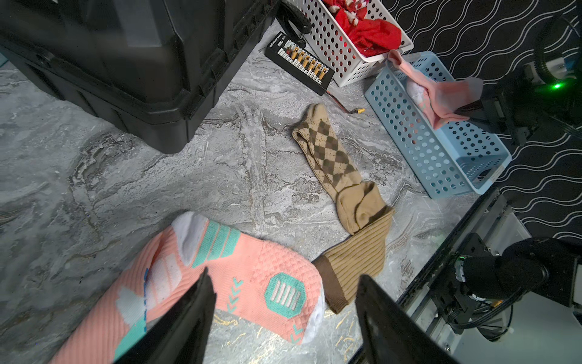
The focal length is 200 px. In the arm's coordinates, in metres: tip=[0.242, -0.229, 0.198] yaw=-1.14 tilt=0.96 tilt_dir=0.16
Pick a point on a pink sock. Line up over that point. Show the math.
Pink sock: pixel (251, 283)
Where the gripper would land: (236, 280)
Error right in the picture ≈ 0.018 m
Error up in the picture ≈ -0.003 m
Picture right, in the arm's axes = (cos(yaw), sin(yaw)) = (cos(-1.14), sin(-1.14)) = (0.418, -0.909)
Picture up, in the arm's axes = (-sin(yaw), cos(yaw)) = (0.909, 0.418)
Move = error right × picture right + error up × picture up = 0.018 × (0.418, -0.909) + (-0.003) × (0.909, 0.418) = (0.005, -0.018) m
Target = tip + move = (0.242, -0.229) + (0.005, -0.018) = (0.247, -0.247) m
Distance to move = √(0.005² + (-0.018)²) = 0.019 m
Lined up to begin with (within 0.02 m)? 0.019 < 0.02, so yes
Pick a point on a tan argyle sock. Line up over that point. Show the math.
Tan argyle sock: pixel (330, 158)
Where the gripper would land: (236, 280)
Error right in the picture ≈ 0.147 m
Error up in the picture ≈ 0.182 m
Picture right, in the arm's axes = (cos(yaw), sin(yaw)) = (cos(-1.14), sin(-1.14)) = (0.418, -0.909)
Picture up, in the arm's axes = (-sin(yaw), cos(yaw)) = (0.909, 0.418)
Move = error right × picture right + error up × picture up = 0.147 × (0.418, -0.909) + 0.182 × (0.909, 0.418) = (0.227, -0.058) m
Target = tip + move = (0.242, -0.229) + (0.227, -0.058) = (0.469, -0.287) m
Distance to move = √(0.227² + (-0.058)²) = 0.234 m
Lined up to begin with (within 0.02 m)? 0.234 ≥ 0.02, so no
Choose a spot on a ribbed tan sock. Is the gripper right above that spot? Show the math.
Ribbed tan sock: pixel (356, 262)
Where the gripper would land: (236, 280)
Error right in the picture ≈ 0.182 m
Error up in the picture ≈ 0.022 m
Picture right, in the arm's axes = (cos(yaw), sin(yaw)) = (cos(-1.14), sin(-1.14)) = (0.418, -0.909)
Picture up, in the arm's axes = (-sin(yaw), cos(yaw)) = (0.909, 0.418)
Move = error right × picture right + error up × picture up = 0.182 × (0.418, -0.909) + 0.022 × (0.909, 0.418) = (0.096, -0.156) m
Target = tip + move = (0.242, -0.229) + (0.096, -0.156) = (0.338, -0.385) m
Distance to move = √(0.096² + (-0.156)²) = 0.183 m
Lined up (within 0.02 m)? 0.183 ≥ 0.02, so no
